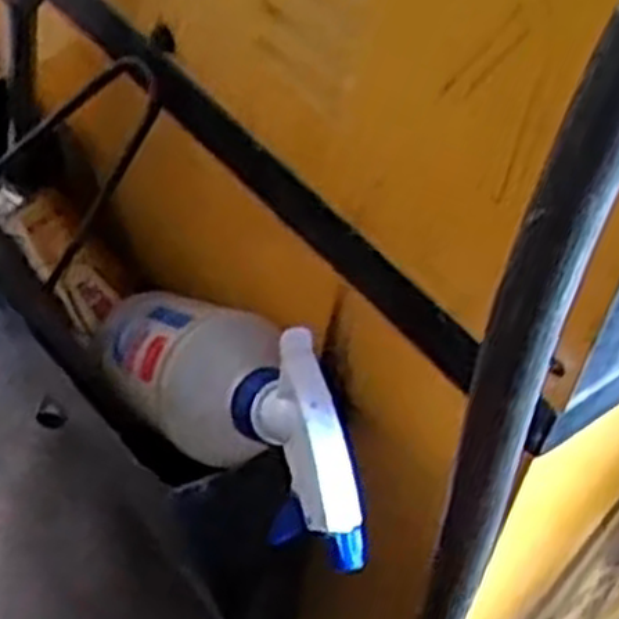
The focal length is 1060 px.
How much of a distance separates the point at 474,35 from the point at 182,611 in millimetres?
724

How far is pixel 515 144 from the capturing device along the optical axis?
1.095 feet

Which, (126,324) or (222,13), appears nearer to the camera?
(222,13)

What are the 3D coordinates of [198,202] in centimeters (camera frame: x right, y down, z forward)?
(-5.4, -5.1, 52.0)

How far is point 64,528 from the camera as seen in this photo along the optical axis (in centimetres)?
96.2

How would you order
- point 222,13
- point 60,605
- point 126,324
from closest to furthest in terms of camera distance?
point 222,13 → point 126,324 → point 60,605

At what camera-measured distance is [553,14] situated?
30.2 centimetres

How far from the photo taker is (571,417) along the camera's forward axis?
382 millimetres

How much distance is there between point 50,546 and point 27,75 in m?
0.520

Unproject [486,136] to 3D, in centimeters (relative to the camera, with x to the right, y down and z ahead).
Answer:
(5.5, -5.3, 34.1)

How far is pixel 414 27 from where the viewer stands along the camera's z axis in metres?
0.342

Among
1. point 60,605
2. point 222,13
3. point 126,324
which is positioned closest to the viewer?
point 222,13

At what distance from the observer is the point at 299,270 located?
48.6cm

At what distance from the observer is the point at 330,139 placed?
40.9cm

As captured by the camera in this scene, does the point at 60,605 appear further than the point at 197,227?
Yes

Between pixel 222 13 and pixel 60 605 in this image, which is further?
pixel 60 605

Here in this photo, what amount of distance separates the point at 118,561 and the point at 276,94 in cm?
63.9

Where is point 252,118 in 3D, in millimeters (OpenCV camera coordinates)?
(-24, -77, 446)

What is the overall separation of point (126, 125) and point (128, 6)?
98mm

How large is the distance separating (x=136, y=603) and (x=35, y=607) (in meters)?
0.090

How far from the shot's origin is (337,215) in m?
0.425

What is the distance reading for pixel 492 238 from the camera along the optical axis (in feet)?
1.191

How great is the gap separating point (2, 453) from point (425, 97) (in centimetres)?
74.3
